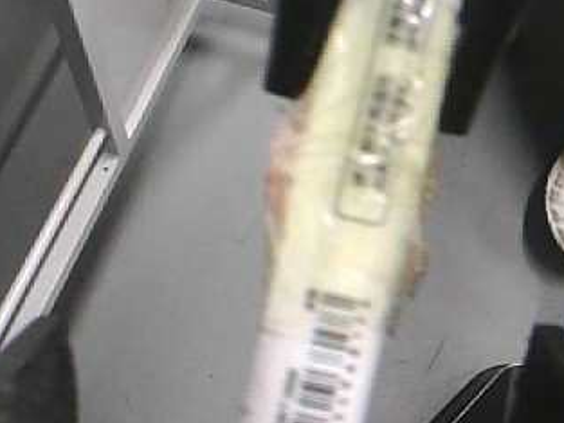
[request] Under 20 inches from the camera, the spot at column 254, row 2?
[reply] No.
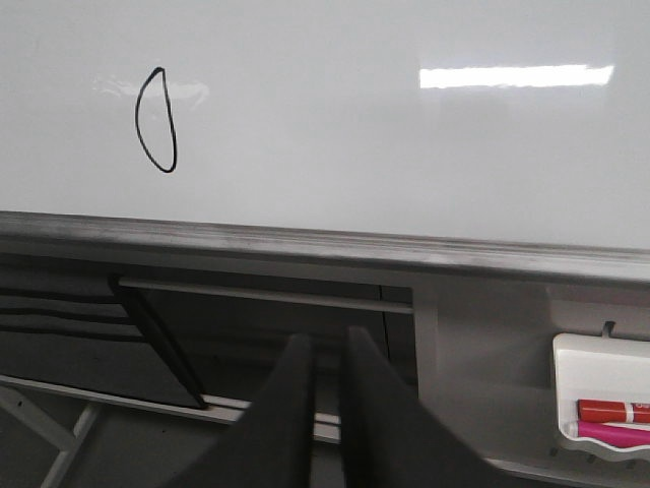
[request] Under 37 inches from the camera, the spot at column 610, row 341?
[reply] Yes.
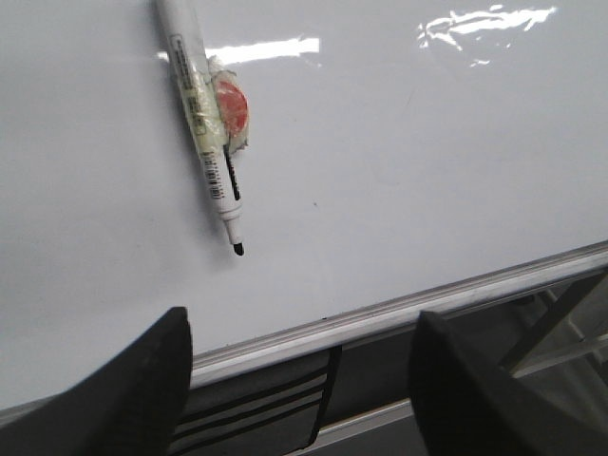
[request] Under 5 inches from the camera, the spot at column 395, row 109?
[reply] No.
